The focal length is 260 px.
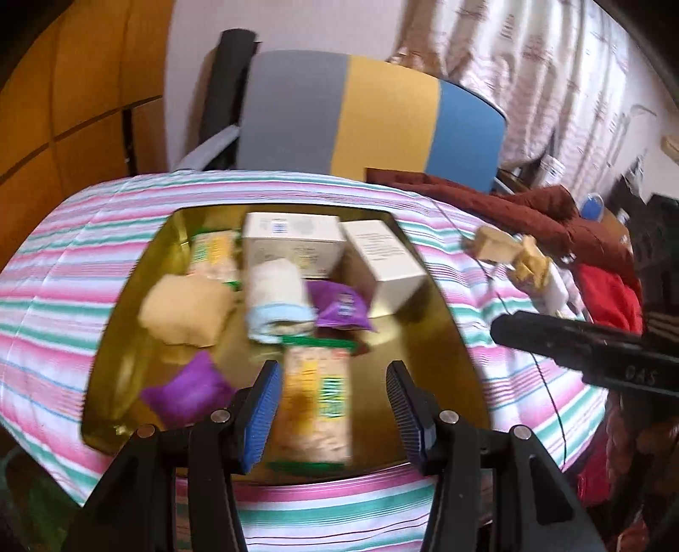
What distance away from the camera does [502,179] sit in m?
1.045

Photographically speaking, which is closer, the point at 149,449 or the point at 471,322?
the point at 149,449

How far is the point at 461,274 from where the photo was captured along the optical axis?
1.153 feet

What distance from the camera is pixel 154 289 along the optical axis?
0.598ft

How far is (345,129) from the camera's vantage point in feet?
2.726

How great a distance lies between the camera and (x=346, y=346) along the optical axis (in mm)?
208

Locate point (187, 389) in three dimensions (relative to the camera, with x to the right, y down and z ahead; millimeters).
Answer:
(-98, 61, 148)

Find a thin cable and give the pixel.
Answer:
(544,382)

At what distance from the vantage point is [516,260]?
392 millimetres

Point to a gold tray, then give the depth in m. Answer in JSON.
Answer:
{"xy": [425, 340], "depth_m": 0.233}

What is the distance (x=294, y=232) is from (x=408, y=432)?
0.210 meters

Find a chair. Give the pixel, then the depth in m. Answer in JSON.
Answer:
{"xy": [374, 123], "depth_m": 0.820}

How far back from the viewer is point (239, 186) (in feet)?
1.363

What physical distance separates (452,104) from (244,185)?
944mm

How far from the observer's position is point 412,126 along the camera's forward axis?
82.8cm

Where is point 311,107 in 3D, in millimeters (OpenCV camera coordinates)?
(-83, -697, 775)

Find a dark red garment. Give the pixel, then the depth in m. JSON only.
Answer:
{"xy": [531, 212], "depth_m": 0.455}

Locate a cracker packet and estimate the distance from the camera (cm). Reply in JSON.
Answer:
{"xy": [316, 399], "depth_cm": 17.0}

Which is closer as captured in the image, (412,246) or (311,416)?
(311,416)

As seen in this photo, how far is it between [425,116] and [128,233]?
1.041m

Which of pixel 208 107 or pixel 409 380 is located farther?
pixel 208 107

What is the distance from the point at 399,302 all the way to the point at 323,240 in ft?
0.318

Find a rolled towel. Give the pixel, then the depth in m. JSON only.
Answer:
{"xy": [276, 293], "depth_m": 0.202}
